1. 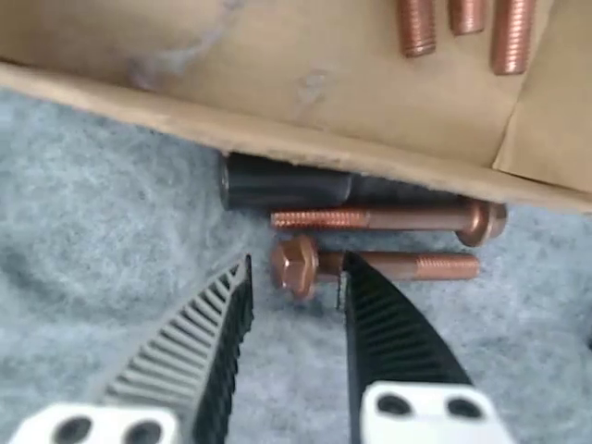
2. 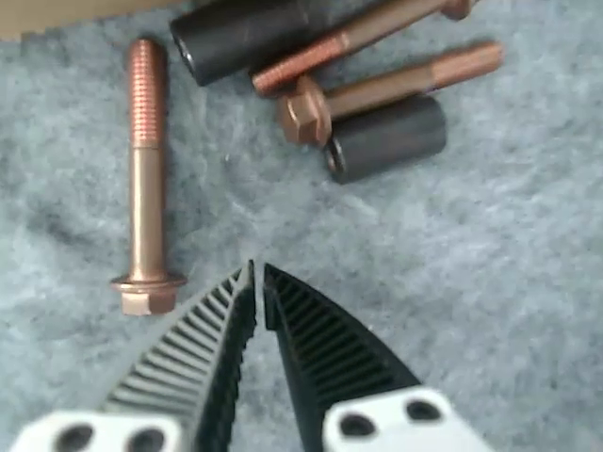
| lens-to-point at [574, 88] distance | 127 millimeters |
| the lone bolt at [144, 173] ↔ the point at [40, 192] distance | 30 millimeters |
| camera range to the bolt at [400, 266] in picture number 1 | 138 millimeters |
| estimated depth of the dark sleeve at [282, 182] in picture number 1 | 110 millimeters |
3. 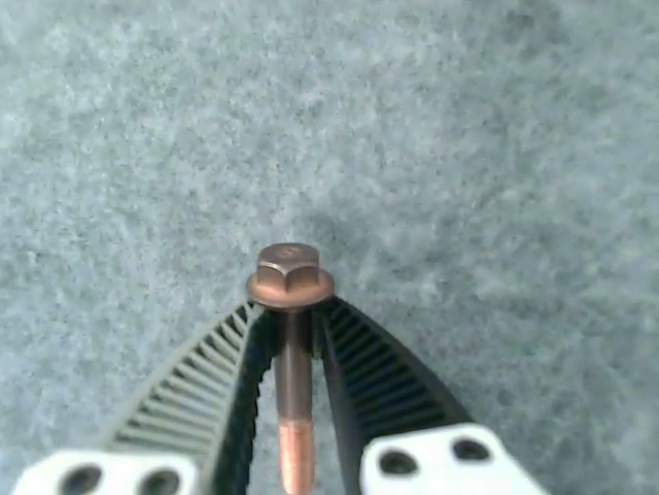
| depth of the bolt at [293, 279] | 115 millimeters |
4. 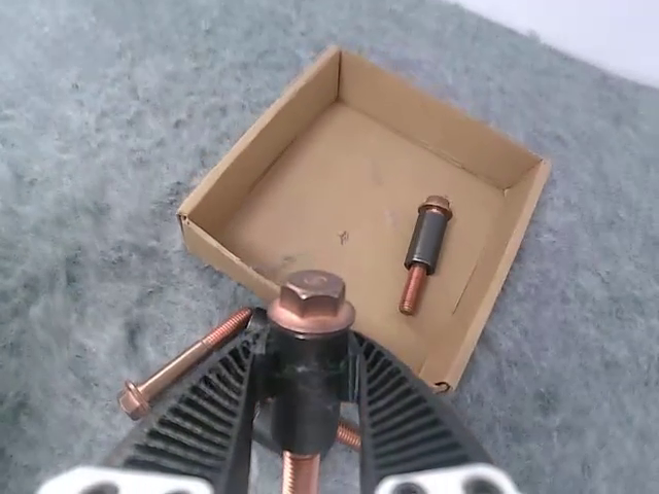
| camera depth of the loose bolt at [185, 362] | 235 millimeters |
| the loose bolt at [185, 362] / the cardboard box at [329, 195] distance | 127 millimeters |
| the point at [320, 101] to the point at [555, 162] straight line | 171 millimeters |
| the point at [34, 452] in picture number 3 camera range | 168 millimeters |
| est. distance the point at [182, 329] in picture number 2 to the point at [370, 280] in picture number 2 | 58 millimeters |
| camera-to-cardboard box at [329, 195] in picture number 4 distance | 288 millimeters |
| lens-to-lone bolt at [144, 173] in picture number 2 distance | 115 millimeters |
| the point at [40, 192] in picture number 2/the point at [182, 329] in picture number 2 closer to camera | The point at [182, 329] in picture number 2 |
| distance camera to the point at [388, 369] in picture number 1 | 85 millimeters |
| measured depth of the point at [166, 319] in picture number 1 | 98 millimeters |
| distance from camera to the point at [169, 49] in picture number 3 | 176 millimeters |
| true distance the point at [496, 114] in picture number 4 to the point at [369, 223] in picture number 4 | 138 millimeters |
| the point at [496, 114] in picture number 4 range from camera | 340 millimeters |
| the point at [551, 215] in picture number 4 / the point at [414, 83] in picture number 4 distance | 136 millimeters |
